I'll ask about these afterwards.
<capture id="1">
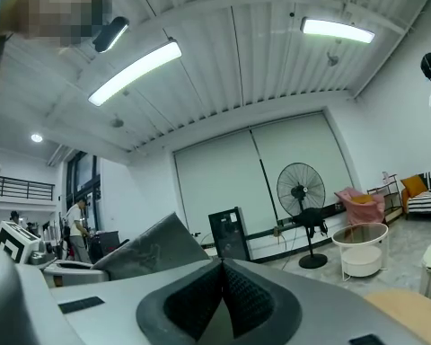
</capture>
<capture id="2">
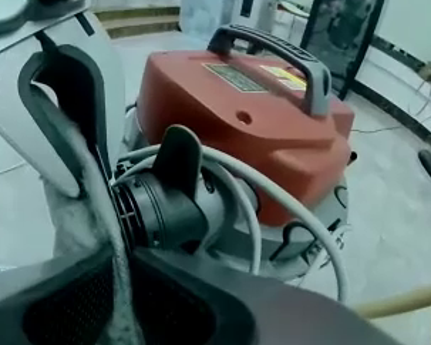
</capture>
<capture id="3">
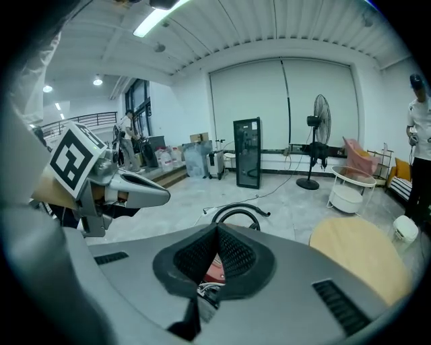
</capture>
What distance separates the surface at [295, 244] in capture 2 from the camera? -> 0.20 m
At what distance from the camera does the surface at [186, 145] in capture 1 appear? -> 3.01 m
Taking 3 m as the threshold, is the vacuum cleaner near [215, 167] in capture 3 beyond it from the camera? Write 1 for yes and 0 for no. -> 0
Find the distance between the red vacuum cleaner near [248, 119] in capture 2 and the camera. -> 0.15 m
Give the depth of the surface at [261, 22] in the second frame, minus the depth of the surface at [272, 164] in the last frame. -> -0.42 m
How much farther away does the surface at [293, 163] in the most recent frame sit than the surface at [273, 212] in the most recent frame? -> 0.78 m
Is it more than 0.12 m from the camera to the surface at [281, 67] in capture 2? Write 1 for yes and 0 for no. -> 1
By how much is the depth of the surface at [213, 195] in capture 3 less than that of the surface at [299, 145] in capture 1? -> 0.90 m
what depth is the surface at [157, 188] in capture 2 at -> 0.14 m
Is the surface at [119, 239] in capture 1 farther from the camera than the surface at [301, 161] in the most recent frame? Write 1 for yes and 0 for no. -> 1
